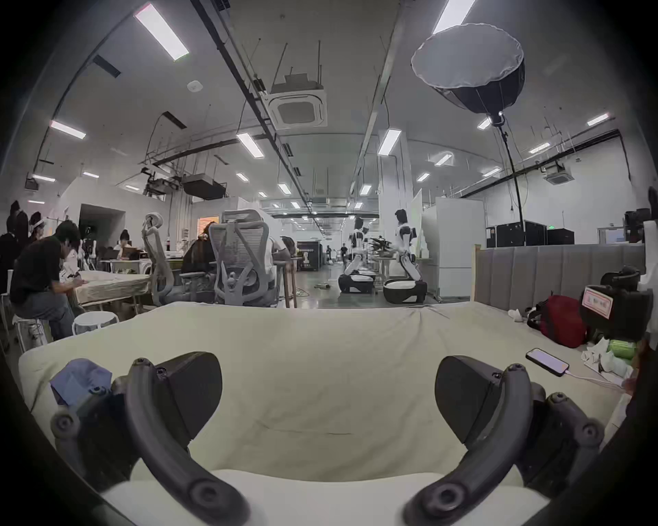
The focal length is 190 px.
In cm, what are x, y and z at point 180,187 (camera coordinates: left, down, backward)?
(571.7, -293.1, -567.6)

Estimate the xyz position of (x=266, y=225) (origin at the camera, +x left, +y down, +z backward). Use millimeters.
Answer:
(454, -275, -1346)

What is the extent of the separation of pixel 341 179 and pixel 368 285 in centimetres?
569.7

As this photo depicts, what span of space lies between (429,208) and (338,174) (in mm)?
5434

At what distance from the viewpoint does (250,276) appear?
138.5 cm

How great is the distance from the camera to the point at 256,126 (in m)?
4.14

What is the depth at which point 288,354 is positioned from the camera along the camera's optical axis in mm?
538

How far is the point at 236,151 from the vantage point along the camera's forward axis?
573.9 cm

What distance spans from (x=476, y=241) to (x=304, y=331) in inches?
132.28

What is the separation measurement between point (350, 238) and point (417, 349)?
3493 mm

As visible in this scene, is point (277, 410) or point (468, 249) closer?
point (277, 410)

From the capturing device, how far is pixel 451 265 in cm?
287.5

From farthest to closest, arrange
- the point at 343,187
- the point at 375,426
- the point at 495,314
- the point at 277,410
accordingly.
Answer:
the point at 343,187
the point at 495,314
the point at 277,410
the point at 375,426

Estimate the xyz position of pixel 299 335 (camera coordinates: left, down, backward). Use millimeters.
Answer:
(113, 267, -687)

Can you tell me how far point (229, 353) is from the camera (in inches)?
19.92

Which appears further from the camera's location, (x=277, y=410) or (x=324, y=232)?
(x=324, y=232)

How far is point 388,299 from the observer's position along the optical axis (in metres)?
3.05

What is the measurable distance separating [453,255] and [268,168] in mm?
6859

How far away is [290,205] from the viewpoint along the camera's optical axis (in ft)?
26.34

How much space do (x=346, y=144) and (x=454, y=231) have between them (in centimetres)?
510.6

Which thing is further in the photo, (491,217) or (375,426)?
(491,217)

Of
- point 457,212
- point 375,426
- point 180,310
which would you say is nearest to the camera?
point 375,426

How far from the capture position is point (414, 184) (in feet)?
21.16
